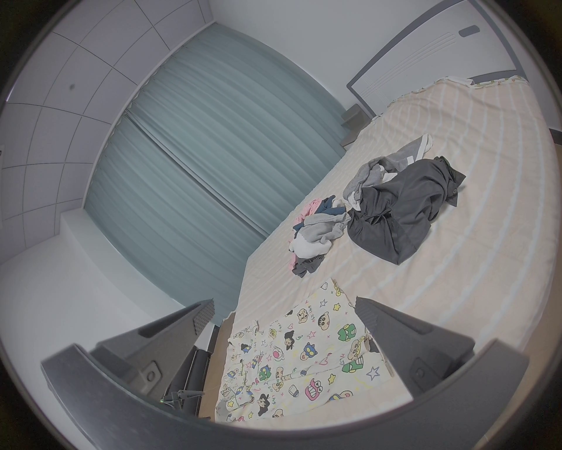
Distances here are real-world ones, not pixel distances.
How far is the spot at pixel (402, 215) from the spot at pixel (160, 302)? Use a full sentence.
A straight line from the spot at pixel (402, 215) to the spot at pixel (160, 302) would be 251.6 centimetres long.
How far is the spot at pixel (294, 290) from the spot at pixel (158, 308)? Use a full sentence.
A straight line from the spot at pixel (294, 290) to the spot at pixel (158, 308) would be 206.0 centimetres long.
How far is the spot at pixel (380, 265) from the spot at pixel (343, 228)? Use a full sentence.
A straight line from the spot at pixel (380, 265) to the spot at pixel (343, 228) would be 24.9 centimetres long.
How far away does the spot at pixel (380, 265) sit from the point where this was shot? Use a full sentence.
The spot at pixel (380, 265) is at a depth of 34.4 centimetres.
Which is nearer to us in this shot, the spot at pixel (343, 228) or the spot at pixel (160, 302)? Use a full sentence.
From the camera's viewpoint, the closer of the spot at pixel (343, 228) and the spot at pixel (160, 302) is the spot at pixel (343, 228).
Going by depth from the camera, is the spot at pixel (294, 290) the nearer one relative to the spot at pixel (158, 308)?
Yes
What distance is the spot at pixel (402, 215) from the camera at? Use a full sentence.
From where the picture was taken, the spot at pixel (402, 215) is about 31.5 centimetres away.
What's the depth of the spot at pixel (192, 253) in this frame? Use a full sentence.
The picture puts the spot at pixel (192, 253) at a depth of 167.0 centimetres.
